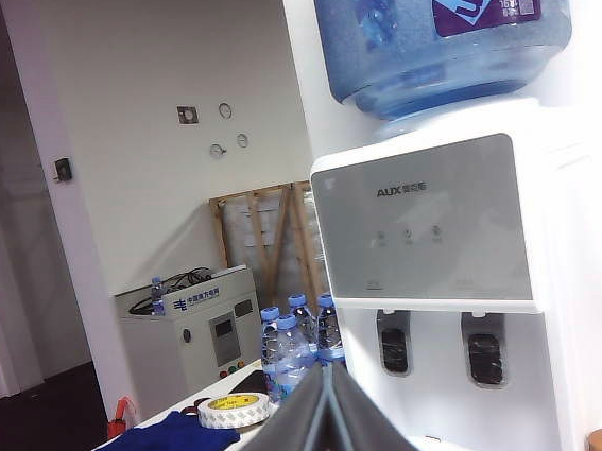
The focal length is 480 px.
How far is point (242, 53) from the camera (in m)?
2.662
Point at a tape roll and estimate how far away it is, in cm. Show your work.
Position in the image: (238, 410)
Edges: (198, 413), (267, 409)
Size in the image = sqrt((267 - 198)^2 + (413 - 409)^2) = 69 px
Actual size: about 10.9 cm
Depth = focal length * actual size / size in the image = 480 * 10.9 / 69 = 75.8 cm
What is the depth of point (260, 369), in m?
0.966
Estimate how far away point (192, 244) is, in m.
2.398
